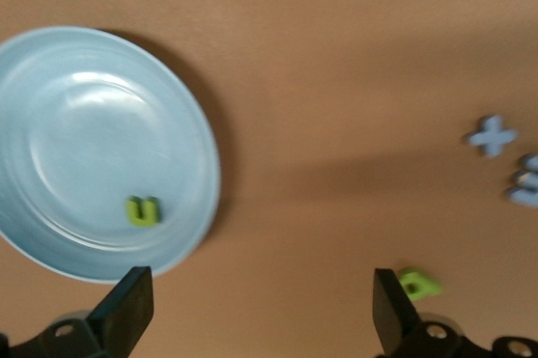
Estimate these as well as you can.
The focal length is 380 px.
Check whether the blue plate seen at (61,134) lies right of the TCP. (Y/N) N
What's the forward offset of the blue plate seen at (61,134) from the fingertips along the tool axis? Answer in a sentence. The along-axis distance from the fingertips to the blue plate seen at (61,134) works out to 13.3 centimetres.
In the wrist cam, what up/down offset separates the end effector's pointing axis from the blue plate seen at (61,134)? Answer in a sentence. In the wrist camera image, the vertical offset of the blue plate seen at (61,134) from the gripper's pointing line is 6.1 centimetres up.
